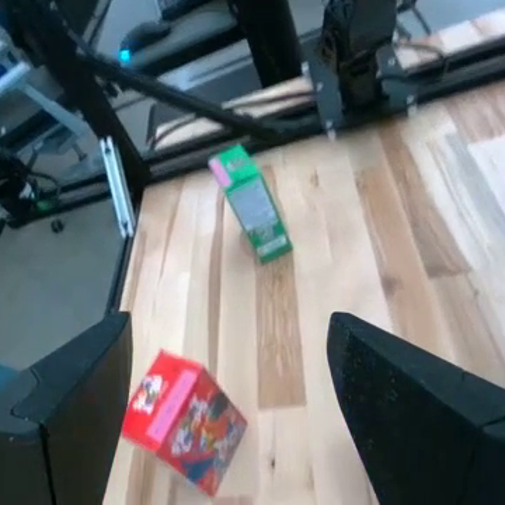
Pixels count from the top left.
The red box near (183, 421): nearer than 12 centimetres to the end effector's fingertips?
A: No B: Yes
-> A
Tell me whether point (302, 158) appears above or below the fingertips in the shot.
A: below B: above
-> B
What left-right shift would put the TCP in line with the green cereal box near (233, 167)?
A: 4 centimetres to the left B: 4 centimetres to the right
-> B
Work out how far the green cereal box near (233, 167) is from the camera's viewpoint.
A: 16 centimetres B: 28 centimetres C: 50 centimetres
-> C
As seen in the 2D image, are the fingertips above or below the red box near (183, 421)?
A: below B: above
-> B
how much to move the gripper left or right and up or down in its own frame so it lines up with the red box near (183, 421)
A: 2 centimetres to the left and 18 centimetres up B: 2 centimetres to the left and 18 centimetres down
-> B
